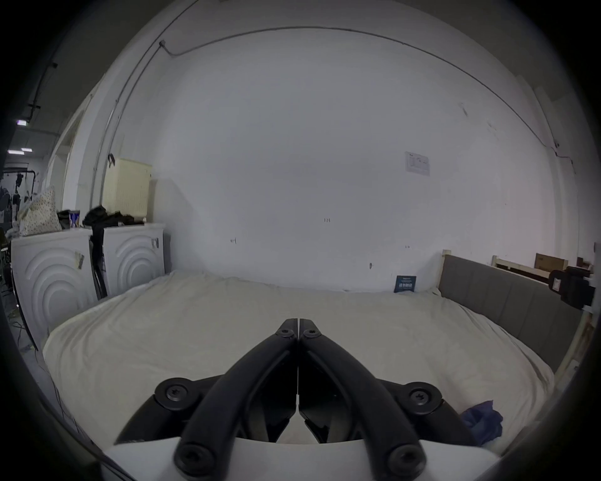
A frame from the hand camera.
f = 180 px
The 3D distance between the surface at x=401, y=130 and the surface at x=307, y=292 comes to 137.1 centimetres.
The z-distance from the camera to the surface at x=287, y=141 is 112.8 centimetres.
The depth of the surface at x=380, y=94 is 102.3 centimetres.
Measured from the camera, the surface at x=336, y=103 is 106.6 centimetres away.
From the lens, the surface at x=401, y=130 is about 105.1 centimetres away.
